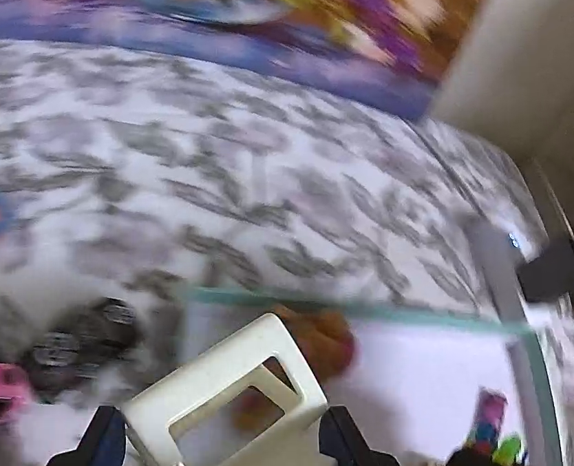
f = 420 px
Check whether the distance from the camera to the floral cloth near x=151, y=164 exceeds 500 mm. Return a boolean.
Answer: false
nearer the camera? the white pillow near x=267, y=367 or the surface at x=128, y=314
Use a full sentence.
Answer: I can't spot any white pillow.
